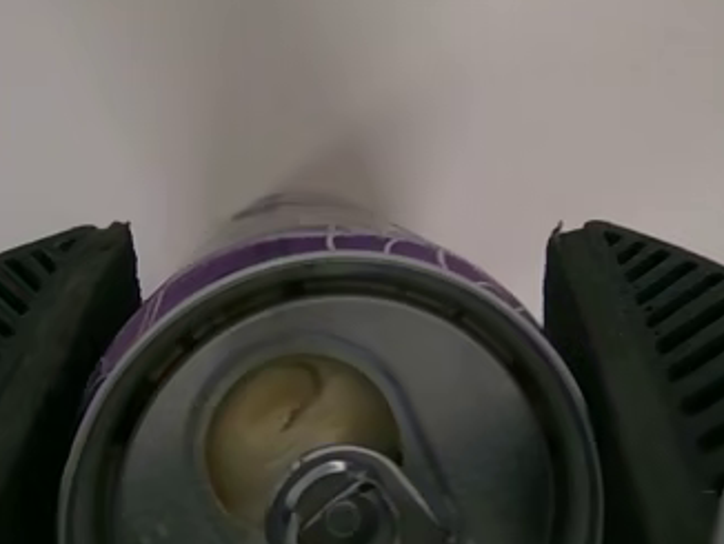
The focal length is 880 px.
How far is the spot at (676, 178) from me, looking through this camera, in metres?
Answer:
I'd say 0.246 metres.
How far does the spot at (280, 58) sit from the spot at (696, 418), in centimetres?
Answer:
17.5 centimetres or so.
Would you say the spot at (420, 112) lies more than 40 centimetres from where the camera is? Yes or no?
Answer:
No
